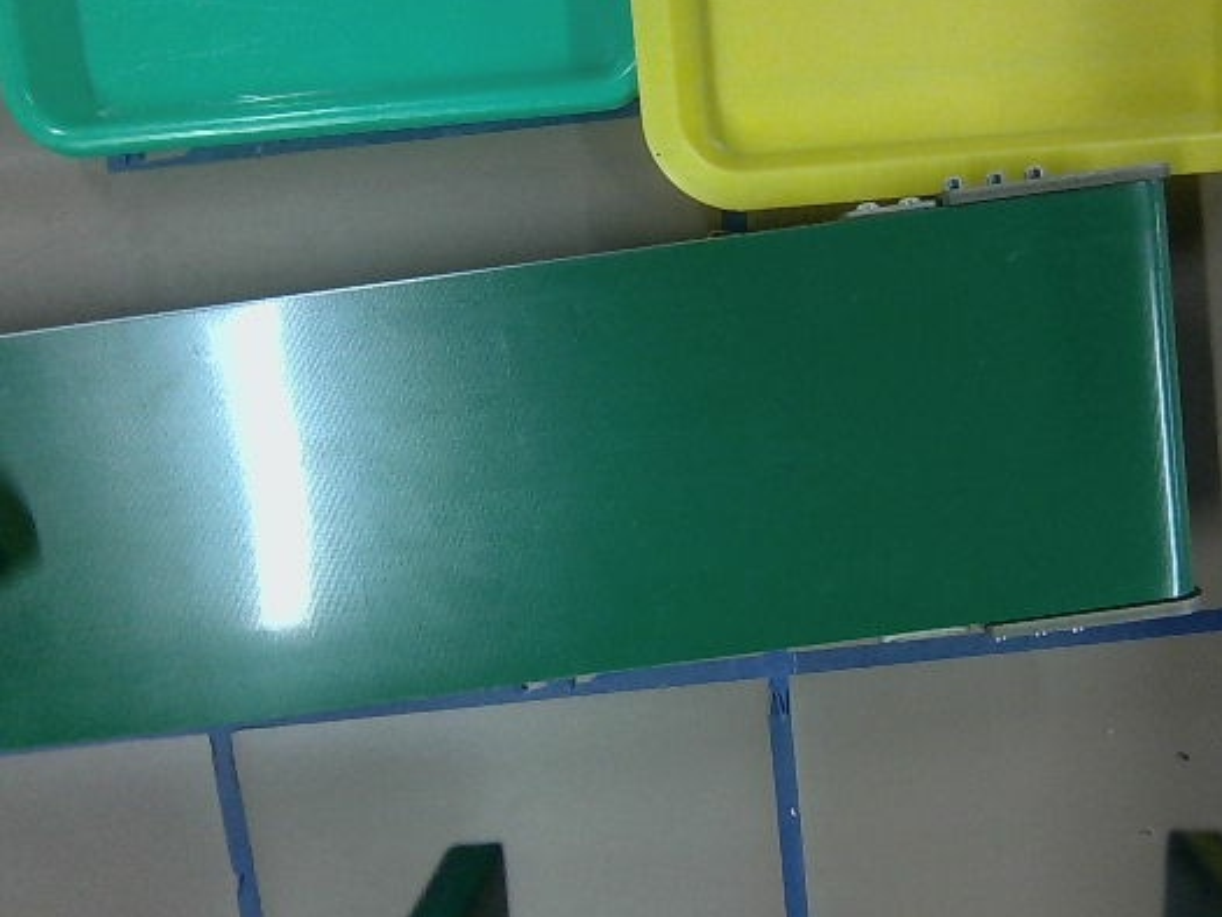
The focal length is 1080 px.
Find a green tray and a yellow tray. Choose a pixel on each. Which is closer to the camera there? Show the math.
Green tray: pixel (892, 424), depth ≈ 38.7 cm
Yellow tray: pixel (829, 54), depth ≈ 43.3 cm
Depths: 38.7 < 43.3
Closer to the camera: green tray
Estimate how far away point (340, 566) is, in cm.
39.3
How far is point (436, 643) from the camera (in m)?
0.397
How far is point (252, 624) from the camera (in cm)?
39.6
